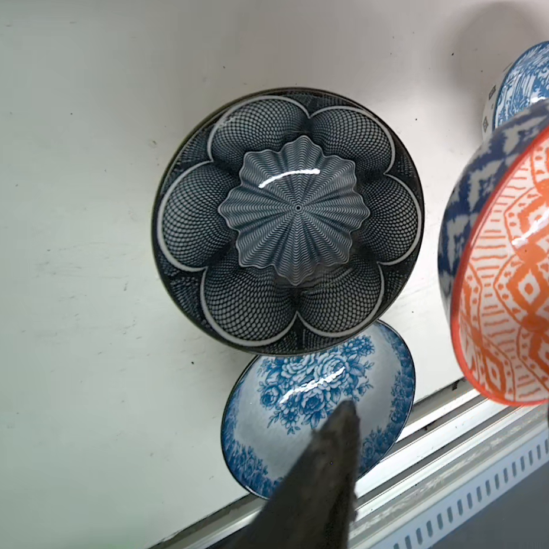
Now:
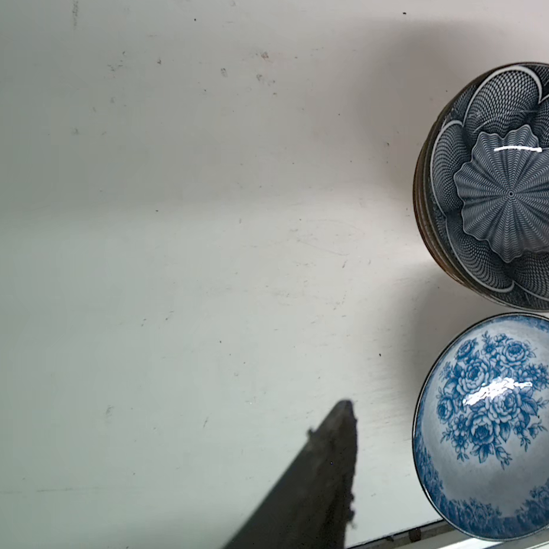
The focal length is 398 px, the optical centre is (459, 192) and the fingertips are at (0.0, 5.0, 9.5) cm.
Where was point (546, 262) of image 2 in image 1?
[338, 276]
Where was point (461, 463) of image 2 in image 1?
[291, 437]
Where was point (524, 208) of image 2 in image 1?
[315, 220]
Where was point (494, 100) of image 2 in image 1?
[248, 126]
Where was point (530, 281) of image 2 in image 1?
[314, 309]
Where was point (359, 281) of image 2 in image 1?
[150, 299]
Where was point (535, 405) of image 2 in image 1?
[362, 368]
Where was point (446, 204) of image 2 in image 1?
[207, 245]
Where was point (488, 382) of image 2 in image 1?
[315, 360]
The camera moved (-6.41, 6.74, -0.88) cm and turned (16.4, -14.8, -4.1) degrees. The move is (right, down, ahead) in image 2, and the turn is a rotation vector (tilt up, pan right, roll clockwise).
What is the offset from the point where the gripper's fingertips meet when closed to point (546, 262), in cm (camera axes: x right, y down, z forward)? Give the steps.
Match in image 1: (338, 276)
Lens distortion: small
Corrected for the turn = (338, 276) rotated by (-16.4, 14.8, 4.1) degrees = (428, 393)
Disparity in y = 393 - 262 = 131 px
Pixels from centre = 393 - 192 = 201 px
Depth = (focal length * move down - pixels from centre * move ahead) / disparity = (398 * 6.74 - 201 * (-0.88)) / 131 = (2682.52 - (-176.88)) / 131 = 2859.4 / 131 = 21.8 cm
Right of the camera ~ 4.7 cm
Down from the camera ~ 3.6 cm
From the fingertips = (right, down, depth) - fingertips = (4.7, 3.6, 21.8) - (0.0, 5.0, 9.5) = (4.7, -1.4, 12.3) cm
If I closed now, would that point be between the fingertips? no
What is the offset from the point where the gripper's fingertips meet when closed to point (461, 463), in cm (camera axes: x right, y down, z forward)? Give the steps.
Match in image 1: (291, 437)
Lens distortion: small
Corrected for the turn = (291, 437) rotated by (-16.4, 14.8, 4.1) degrees = (353, 586)
Disparity in y = 586 - 463 = 123 px
Pixels from centre = 586 - 192 = 394 px
Depth = (focal length * move down - pixels from centre * move ahead) / disparity = (398 * 6.74 - 394 * (-0.88)) / 123 = (2682.52 - (-346.72)) / 123 = 3029.24 / 123 = 24.6 cm
Right of the camera ~ 0.1 cm
Down from the camera ~ 15.7 cm
From the fingertips = (right, down, depth) - fingertips = (0.1, 15.7, 24.6) - (0.0, 5.0, 9.5) = (0.1, 10.7, 15.1) cm
If I closed now, would that point be between the fingertips? no
